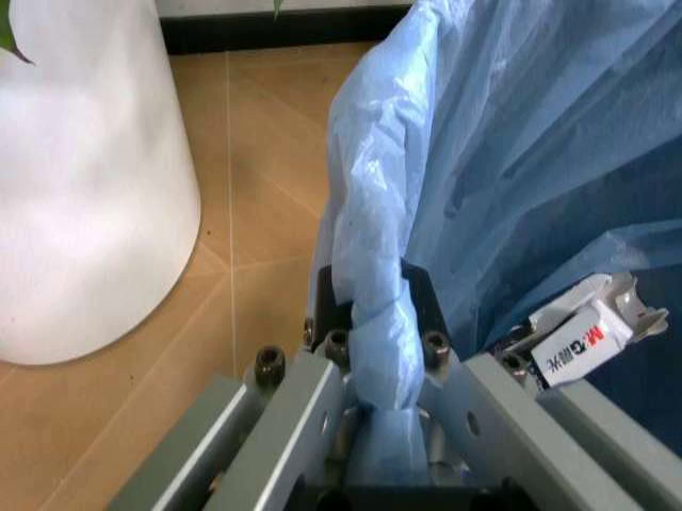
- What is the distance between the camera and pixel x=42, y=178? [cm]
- Roughly 30.0cm.
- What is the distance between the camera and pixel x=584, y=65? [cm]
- Roughly 14.9cm.
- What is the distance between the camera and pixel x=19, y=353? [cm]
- Roughly 42.6cm.
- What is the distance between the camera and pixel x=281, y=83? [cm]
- Roughly 74.0cm.
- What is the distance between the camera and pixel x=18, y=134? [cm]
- Roughly 27.2cm.
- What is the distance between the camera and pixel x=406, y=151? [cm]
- Roughly 9.9cm.
